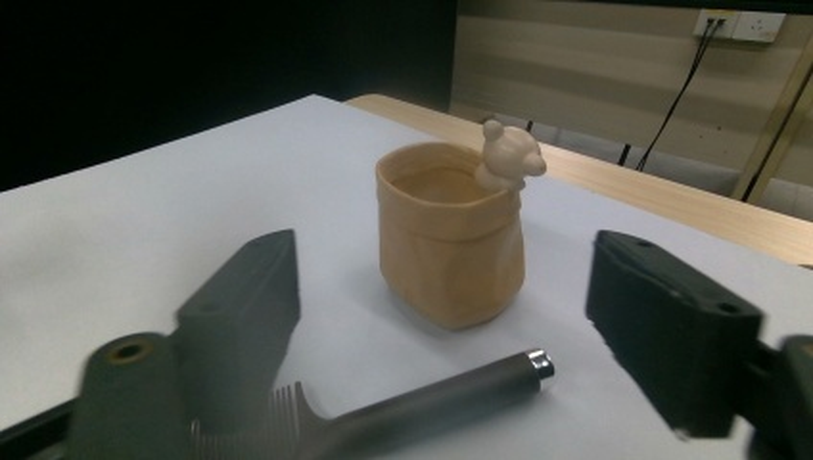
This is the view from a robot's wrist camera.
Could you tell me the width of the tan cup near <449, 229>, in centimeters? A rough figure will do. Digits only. 7
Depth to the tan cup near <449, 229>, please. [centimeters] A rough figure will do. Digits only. 19
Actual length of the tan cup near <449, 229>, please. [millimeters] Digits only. 106
